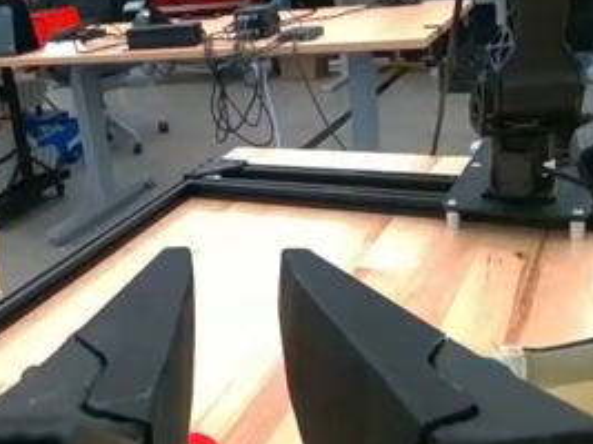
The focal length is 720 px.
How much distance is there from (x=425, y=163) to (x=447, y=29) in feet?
4.618

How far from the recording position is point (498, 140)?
70.7cm

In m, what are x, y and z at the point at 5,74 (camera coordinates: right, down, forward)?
(-1.304, -0.660, 3.031)

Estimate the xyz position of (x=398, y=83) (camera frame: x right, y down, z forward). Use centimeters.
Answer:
(53.7, -75.8, 399.5)

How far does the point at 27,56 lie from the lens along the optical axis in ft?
8.425

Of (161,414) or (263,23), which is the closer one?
(161,414)

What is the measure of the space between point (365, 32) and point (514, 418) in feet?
7.489

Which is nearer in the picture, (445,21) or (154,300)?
(154,300)

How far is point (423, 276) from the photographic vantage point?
0.645m

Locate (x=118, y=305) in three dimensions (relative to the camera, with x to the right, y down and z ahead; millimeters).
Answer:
(-21, 10, 84)

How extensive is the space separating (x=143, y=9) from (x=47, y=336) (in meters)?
3.018

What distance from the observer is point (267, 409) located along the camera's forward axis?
492mm

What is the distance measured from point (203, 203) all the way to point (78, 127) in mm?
2793

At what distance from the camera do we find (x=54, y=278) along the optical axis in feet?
2.192

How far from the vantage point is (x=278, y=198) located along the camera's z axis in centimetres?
82.8

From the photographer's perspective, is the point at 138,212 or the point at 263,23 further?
the point at 263,23

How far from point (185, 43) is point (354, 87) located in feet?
2.114

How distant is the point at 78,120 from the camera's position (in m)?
3.241

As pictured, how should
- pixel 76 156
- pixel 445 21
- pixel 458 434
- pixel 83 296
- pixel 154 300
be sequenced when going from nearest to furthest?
pixel 458 434
pixel 154 300
pixel 83 296
pixel 445 21
pixel 76 156

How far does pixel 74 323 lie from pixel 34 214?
2.768 metres

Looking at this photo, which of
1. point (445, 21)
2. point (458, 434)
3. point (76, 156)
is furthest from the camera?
point (76, 156)

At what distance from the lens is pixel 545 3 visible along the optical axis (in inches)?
23.83

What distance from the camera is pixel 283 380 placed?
1.713 feet
